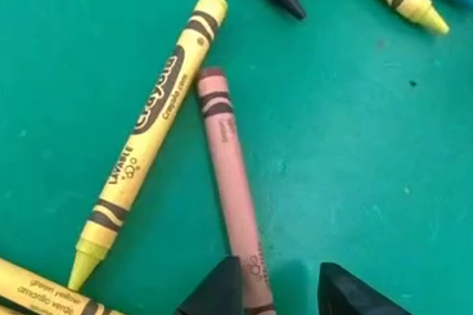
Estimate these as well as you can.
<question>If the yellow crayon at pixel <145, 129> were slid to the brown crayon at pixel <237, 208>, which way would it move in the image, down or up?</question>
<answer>down</answer>
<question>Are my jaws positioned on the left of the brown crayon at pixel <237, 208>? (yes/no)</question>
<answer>no</answer>
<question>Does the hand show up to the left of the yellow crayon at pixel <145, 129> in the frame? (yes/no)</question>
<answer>no</answer>
